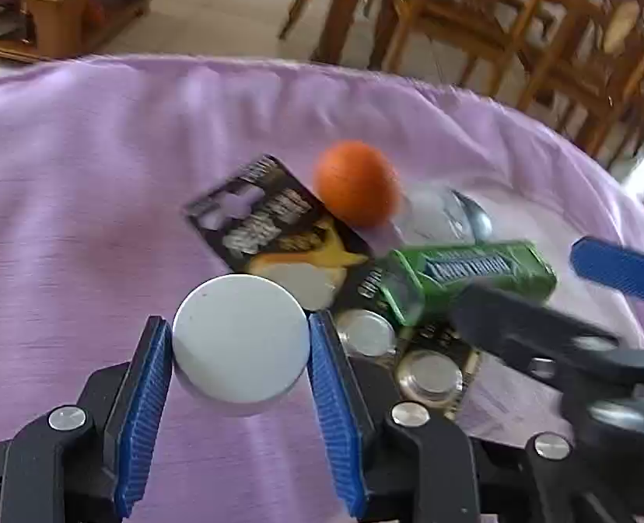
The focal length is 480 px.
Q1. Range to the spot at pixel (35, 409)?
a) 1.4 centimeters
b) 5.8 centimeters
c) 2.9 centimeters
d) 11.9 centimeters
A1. d

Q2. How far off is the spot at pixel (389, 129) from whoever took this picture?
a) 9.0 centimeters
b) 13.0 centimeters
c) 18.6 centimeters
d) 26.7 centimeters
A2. d

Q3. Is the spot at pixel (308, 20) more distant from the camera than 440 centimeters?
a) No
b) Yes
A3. a

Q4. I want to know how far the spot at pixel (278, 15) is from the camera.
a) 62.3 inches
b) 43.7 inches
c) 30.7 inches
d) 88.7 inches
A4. d

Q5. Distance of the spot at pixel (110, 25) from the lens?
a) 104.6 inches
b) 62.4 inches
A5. b

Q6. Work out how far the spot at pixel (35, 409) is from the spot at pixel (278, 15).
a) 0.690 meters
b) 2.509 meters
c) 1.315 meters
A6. b

